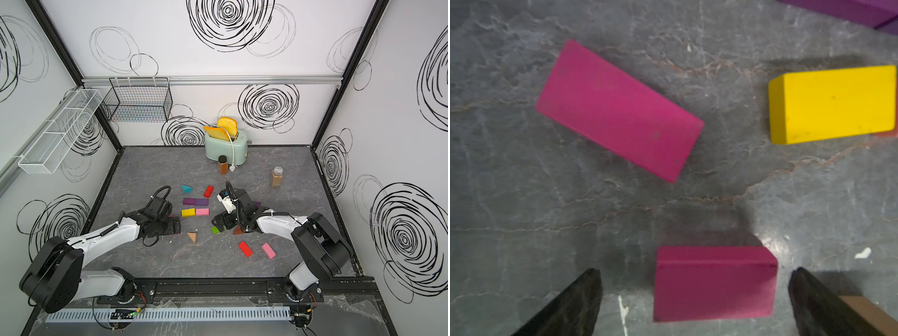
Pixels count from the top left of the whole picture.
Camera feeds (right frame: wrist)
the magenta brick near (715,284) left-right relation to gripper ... right
